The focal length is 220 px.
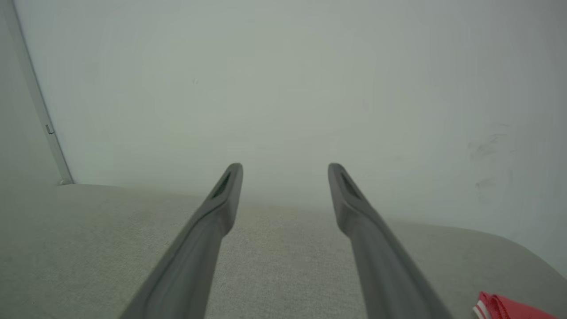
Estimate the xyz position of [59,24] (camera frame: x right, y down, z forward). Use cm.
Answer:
(-70.7, -41.9, 64.5)

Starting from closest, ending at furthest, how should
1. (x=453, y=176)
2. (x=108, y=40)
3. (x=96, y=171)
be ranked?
(x=453, y=176)
(x=108, y=40)
(x=96, y=171)

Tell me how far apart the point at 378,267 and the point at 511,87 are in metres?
0.620

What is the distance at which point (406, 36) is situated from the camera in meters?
0.455

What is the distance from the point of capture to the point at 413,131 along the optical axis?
1.664ft

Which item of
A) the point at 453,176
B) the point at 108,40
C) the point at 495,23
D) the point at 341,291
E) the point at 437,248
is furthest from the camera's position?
the point at 108,40

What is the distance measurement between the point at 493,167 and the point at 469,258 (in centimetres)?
30.5

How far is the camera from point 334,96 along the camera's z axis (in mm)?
525

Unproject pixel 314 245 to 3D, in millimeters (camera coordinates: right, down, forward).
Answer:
(52, 139, 332)

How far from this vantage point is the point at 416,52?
45.9 cm

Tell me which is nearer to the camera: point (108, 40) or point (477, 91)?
point (477, 91)

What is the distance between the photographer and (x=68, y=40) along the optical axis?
2.153ft

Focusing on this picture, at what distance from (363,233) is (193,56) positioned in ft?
2.098

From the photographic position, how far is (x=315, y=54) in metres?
0.507

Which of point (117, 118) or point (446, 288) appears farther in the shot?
point (117, 118)

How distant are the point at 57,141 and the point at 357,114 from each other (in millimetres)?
1105

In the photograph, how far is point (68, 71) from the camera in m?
0.693

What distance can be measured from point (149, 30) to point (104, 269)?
1.959ft

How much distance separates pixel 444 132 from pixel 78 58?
3.544 feet

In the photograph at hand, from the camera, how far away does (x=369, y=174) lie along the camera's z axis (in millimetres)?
563

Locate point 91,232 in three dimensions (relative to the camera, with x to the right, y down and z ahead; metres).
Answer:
(-0.327, 0.133, 0.359)

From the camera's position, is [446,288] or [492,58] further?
[492,58]

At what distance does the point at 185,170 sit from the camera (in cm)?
69.6
